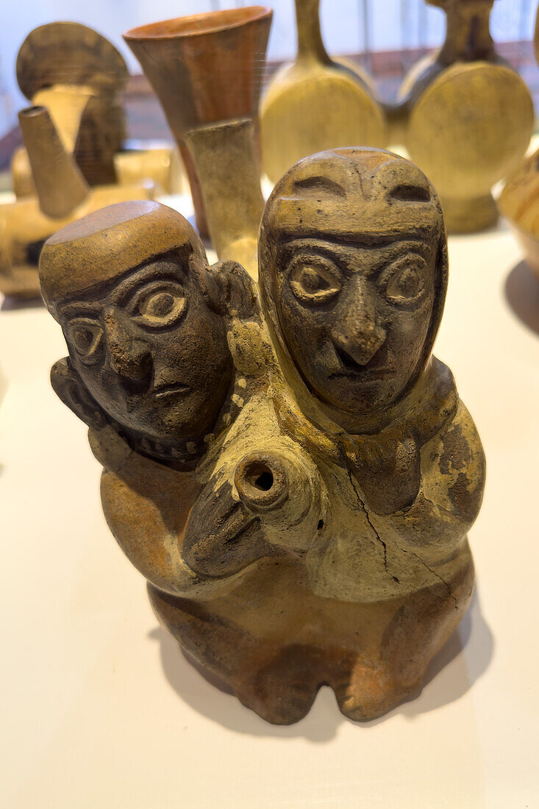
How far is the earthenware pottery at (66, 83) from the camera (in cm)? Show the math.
Endpoints: (37, 27), (32, 195)
Actual size ~ 16.0 cm
Apparent size = sqrt((37 - 32)**2 + (195 - 27)**2) = 168 px
Focal length ~ 680 px
Depth = focal length * actual size / apparent size = 680 * 16.0 / 168 = 64.8 cm
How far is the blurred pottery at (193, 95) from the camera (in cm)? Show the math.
Endpoints: (128, 31), (209, 240)
Actual size ~ 16.3 cm
Apparent size = sqrt((209 - 128)**2 + (240 - 31)**2) = 224 px
Depth = focal length * actual size / apparent size = 680 * 16.3 / 224 = 49.5 cm
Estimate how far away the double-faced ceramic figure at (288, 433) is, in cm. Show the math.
Endpoints: (299, 162), (296, 722)
Actual size ~ 17.3 cm
Apparent size = sqrt((299 - 296)**2 + (722 - 162)**2) = 560 px
Depth = focal length * actual size / apparent size = 680 * 17.3 / 560 = 21.0 cm
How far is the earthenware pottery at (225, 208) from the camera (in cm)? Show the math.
Endpoints: (225, 122), (255, 279)
Actual size ~ 7.0 cm
Apparent size = sqrt((255 - 225)**2 + (279 - 122)**2) = 160 px
Depth = focal length * actual size / apparent size = 680 * 7.0 / 160 = 29.8 cm
